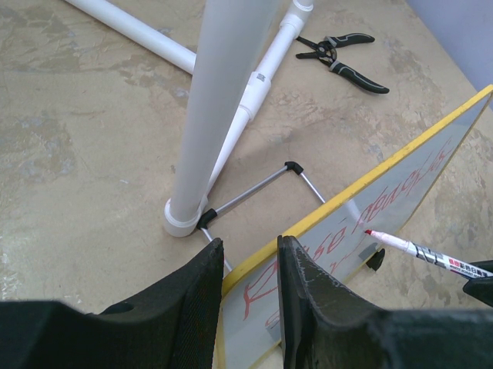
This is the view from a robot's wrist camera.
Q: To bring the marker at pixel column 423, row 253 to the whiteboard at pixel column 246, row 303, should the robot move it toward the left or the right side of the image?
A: left
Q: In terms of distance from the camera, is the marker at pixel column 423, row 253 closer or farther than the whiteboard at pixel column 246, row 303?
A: farther
